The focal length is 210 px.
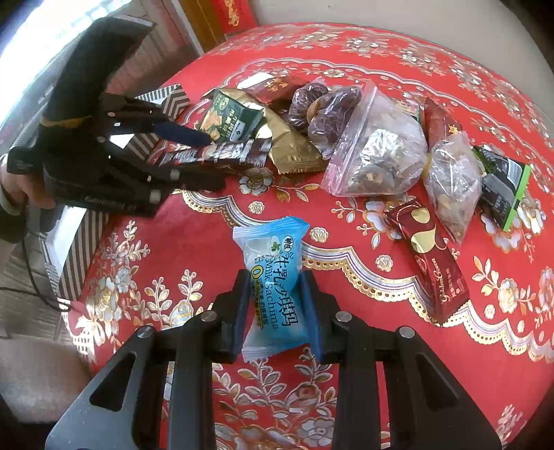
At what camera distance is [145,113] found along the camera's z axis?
14.7cm

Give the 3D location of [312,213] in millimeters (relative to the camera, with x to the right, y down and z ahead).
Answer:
(27, -9, 148)

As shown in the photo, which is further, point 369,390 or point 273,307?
point 273,307

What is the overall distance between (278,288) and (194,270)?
0.08 meters

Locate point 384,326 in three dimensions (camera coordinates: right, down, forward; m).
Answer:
(0.067, 0.061, 0.106)

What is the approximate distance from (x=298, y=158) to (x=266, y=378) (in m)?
0.15

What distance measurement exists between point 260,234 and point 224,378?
100mm

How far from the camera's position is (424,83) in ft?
0.60

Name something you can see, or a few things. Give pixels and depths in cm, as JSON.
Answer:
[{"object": "red-gold bar", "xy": [433, 263], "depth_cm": 10.2}, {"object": "blue Sachima packet", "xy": [274, 277], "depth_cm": 10.8}, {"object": "stick", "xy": [222, 152], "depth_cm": 16.0}]

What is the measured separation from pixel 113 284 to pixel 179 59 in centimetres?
74.5

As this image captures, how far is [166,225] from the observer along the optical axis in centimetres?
17.5

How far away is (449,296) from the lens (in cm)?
9.6

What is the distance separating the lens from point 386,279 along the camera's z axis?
0.12m

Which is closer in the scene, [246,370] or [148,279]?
[246,370]

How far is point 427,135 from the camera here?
131 millimetres

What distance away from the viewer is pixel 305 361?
109 mm

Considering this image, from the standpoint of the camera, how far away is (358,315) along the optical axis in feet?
0.37

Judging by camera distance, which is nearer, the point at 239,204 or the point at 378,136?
the point at 378,136
